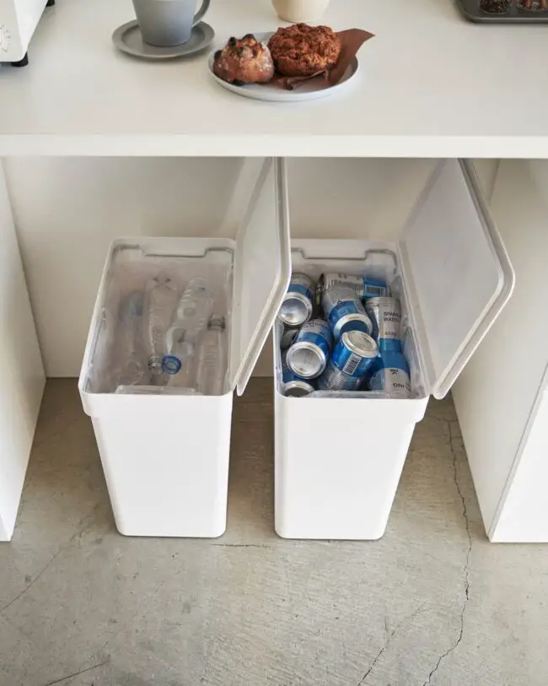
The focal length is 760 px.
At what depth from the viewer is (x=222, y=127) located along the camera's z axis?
964 mm

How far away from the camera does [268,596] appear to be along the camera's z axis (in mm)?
1351

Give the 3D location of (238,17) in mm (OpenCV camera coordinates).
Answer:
(-56, -510, 1190)

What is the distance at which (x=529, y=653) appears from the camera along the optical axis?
1285mm

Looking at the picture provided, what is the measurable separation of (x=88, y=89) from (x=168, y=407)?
1.58 ft

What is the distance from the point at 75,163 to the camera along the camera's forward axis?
1400mm

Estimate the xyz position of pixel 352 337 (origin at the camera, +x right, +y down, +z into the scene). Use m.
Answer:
(0.14, -0.01, 1.31)

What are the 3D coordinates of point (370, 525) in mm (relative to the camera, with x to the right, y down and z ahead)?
(179, 338, 1408)

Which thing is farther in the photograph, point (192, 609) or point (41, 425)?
point (41, 425)

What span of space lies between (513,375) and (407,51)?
0.58 m

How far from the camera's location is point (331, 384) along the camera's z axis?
130cm

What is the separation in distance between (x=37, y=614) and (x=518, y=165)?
115cm

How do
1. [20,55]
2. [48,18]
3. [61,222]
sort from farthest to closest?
[61,222] → [48,18] → [20,55]

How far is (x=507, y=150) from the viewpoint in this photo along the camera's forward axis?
0.97 m

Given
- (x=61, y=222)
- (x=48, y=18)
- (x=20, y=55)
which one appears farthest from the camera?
(x=61, y=222)

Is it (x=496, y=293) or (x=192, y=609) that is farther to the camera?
(x=192, y=609)

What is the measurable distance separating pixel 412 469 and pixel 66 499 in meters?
0.70

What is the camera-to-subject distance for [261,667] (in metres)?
1.25

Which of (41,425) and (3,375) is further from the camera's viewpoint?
(41,425)

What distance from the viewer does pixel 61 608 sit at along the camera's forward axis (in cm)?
132

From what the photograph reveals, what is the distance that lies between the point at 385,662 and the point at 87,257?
0.95 metres

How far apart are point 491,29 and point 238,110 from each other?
0.45m

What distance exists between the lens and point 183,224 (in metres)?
1.52
